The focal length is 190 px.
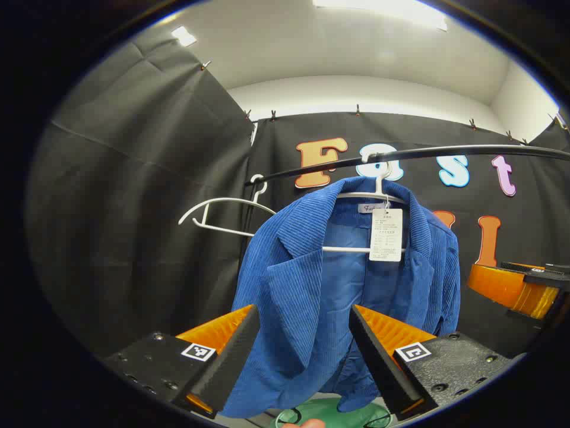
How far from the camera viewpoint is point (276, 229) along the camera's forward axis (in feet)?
0.821

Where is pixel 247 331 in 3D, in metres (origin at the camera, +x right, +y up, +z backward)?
(-0.030, -0.096, -0.111)

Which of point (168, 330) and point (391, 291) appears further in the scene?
point (168, 330)

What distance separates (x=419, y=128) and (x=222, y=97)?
1081 millimetres

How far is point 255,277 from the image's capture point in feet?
0.741

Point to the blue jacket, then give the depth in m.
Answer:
(338, 286), 0.265 m

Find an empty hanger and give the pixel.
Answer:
[225,208]

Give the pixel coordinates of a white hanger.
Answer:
(379,193)

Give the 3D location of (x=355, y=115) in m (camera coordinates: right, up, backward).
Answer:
(0.388, 0.657, -0.908)

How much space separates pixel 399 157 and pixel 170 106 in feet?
2.534

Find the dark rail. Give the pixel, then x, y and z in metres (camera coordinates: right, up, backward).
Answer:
(462,151), at (0.255, 0.108, -0.170)

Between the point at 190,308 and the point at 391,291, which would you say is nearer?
the point at 391,291

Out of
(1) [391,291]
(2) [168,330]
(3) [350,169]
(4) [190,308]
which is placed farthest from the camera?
(3) [350,169]

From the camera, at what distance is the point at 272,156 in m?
1.029

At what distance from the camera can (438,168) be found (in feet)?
2.113

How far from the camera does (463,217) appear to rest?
549 mm

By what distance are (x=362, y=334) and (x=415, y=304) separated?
0.585 feet

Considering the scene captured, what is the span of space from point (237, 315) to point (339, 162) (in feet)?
1.077

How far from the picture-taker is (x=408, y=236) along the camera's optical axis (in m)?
0.240

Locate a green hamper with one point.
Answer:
[336,417]

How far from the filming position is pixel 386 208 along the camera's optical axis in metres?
0.265

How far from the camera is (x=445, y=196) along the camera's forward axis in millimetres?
608
